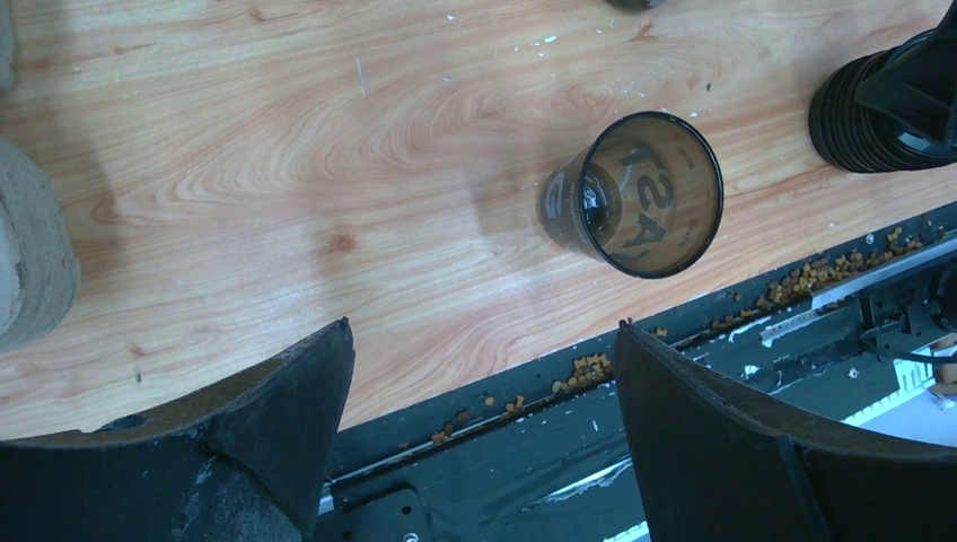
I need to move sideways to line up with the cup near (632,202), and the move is 0.099 meters to the right.
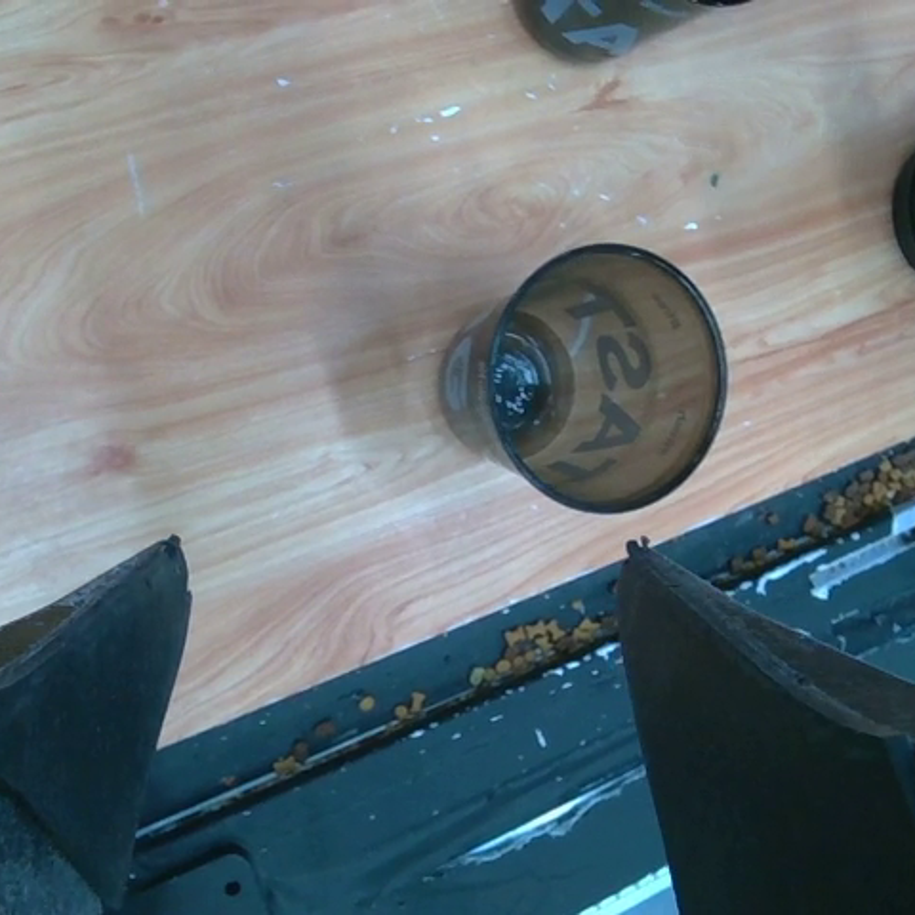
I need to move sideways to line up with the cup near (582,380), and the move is 0.075 meters to the right.
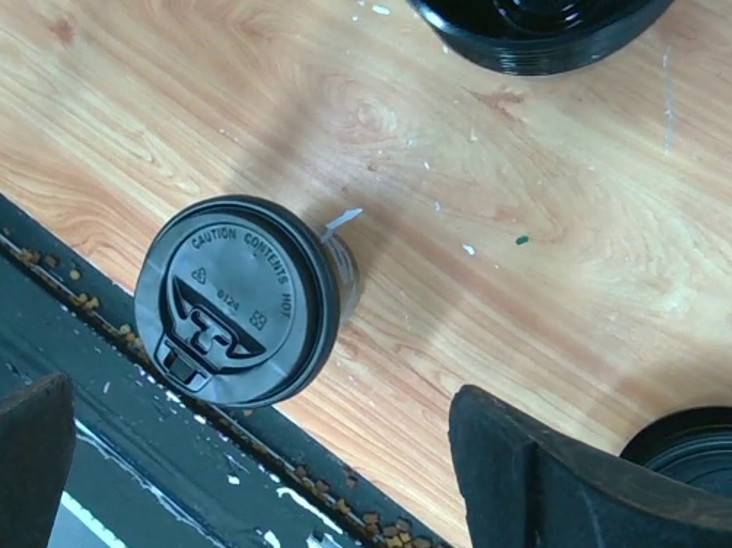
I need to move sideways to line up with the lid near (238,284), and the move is 0.013 meters to the left.
